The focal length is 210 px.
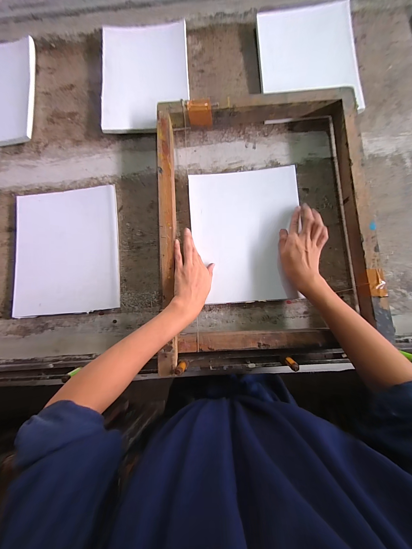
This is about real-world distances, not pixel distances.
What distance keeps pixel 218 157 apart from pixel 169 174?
0.432 ft

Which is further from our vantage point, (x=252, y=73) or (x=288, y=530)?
(x=252, y=73)

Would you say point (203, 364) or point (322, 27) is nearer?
point (203, 364)

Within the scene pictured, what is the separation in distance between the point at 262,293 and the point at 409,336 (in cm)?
28.9

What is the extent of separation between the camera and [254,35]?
19.83 inches

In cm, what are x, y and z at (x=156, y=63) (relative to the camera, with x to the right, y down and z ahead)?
(-11.7, -50.1, 49.0)

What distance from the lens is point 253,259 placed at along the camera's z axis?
414 millimetres

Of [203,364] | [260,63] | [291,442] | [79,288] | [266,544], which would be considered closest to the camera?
[266,544]

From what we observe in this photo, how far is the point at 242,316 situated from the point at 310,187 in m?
0.311

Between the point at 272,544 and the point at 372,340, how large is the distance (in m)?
0.270

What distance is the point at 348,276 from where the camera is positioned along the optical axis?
0.408 m

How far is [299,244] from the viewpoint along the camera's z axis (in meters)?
0.380

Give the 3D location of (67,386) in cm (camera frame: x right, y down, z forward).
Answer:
(-18.3, 14.8, 27.3)

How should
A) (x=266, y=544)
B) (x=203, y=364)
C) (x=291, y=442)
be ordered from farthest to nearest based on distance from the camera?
(x=203, y=364), (x=291, y=442), (x=266, y=544)

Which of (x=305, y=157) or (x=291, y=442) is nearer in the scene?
(x=291, y=442)

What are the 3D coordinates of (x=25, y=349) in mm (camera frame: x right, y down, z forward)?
(-373, 154, 426)

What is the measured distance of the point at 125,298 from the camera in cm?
43.0

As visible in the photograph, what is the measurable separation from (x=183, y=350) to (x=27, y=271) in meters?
0.370

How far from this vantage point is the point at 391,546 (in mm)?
121

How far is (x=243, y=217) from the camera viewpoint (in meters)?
0.429

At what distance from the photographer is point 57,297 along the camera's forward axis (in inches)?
16.96

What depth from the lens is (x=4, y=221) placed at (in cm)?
45.2

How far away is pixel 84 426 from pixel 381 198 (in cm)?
62.5
